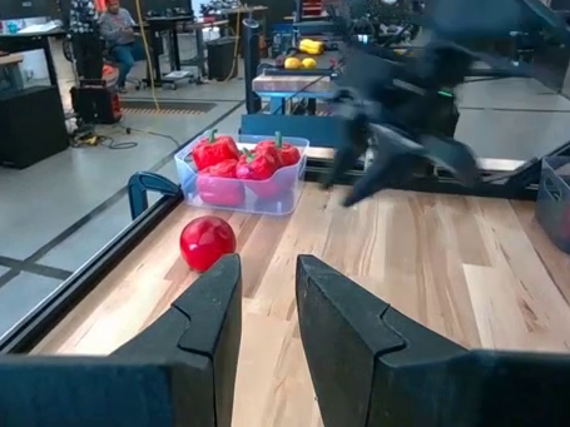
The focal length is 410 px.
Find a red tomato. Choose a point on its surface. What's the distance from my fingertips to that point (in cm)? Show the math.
Where the fingertips would meet: pixel (273, 276), depth: about 11.0 cm
Red tomato: pixel (206, 237), depth: about 47.3 cm
Forward = object depth - fingertip depth = 47.3 - 11.0 = 36.3 cm
Right of the fingertips: about -4.4 cm
Down from the fingertips: about 1.8 cm
Total distance = sqrt(forward^2 + right^2 + down^2) = sqrt(36.3^2 + (-4.4)^2 + 1.8^2) = 36.6 cm
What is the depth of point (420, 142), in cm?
34.1
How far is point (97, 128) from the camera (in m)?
4.196
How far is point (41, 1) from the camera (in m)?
3.618
